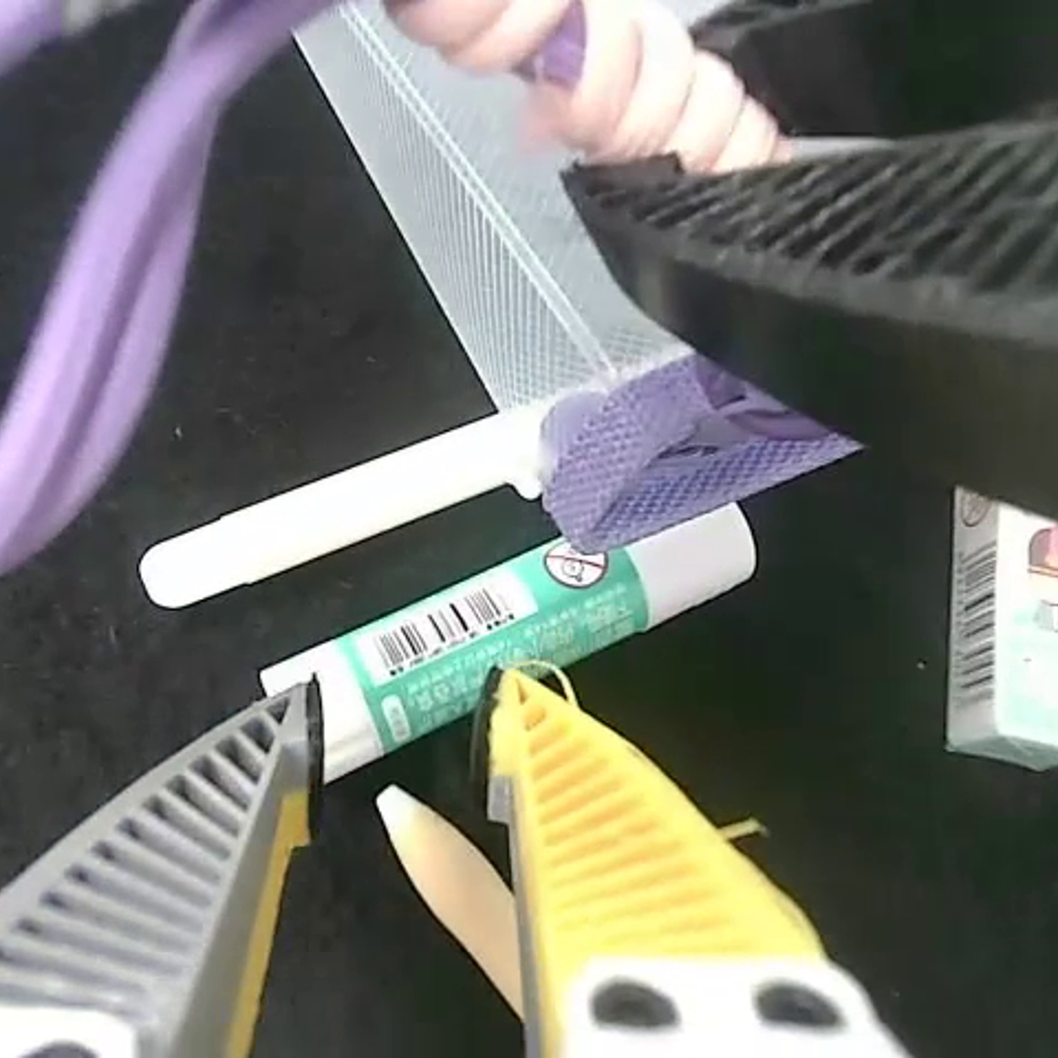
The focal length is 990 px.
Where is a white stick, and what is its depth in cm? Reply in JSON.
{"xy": [340, 512], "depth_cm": 19.0}
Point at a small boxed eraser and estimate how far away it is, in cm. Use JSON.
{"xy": [1023, 629], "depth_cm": 18.5}
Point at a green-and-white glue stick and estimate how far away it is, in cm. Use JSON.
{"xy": [505, 633], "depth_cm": 18.3}
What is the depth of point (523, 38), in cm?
11.4
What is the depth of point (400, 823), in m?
0.18
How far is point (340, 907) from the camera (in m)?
0.18
